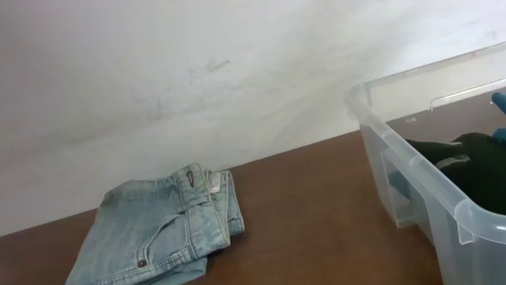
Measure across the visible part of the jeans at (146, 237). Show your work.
Actual size ≈ 19.6 cm
Opposite edges: (78, 255), (239, 213)
Size in the image = √((239 − 78)² + (255 − 213)²) = 166 px
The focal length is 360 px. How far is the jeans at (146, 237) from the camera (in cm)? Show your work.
Distance from the camera = focal length × actual size / size in the image = 360 × 19.6 / 166 = 42.5 cm
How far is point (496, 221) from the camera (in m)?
0.160
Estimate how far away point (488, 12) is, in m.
0.576
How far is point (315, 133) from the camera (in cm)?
63.0
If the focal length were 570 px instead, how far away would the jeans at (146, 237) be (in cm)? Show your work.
Distance from the camera = focal length × actual size / size in the image = 570 × 19.6 / 166 = 67.3 cm
